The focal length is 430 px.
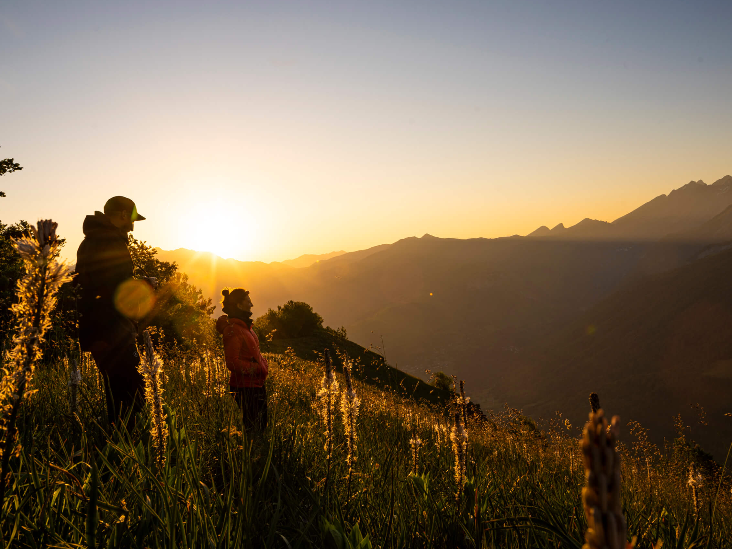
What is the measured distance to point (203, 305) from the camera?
4227 cm

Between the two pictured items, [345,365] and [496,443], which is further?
[496,443]

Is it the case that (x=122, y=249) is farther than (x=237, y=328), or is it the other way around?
(x=237, y=328)

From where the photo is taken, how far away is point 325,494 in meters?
2.63

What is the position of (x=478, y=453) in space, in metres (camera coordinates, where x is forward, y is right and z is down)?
(5.35, 1.42, 2.26)

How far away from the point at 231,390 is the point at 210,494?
3.92 meters

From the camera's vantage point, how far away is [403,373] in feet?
137

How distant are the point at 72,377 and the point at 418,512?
321 centimetres

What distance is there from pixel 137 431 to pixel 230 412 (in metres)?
1.78

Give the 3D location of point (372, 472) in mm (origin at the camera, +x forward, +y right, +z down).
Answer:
(3257, 52, 1513)

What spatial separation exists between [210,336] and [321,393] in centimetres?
2693

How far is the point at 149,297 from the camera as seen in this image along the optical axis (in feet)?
15.1

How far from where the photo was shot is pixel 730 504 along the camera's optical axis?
6149 mm

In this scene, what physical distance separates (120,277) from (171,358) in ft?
15.2

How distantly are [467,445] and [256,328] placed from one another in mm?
52223

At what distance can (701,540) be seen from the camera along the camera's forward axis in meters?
1.74

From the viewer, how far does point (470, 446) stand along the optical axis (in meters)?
4.32

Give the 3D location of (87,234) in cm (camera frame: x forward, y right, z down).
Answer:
(464, -295, -42)

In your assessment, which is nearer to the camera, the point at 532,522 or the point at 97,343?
the point at 532,522

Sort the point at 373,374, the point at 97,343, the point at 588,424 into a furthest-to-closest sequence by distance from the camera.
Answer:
the point at 373,374
the point at 97,343
the point at 588,424

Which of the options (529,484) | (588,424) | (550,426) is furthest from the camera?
(550,426)

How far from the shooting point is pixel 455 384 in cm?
256

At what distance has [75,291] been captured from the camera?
6540 millimetres
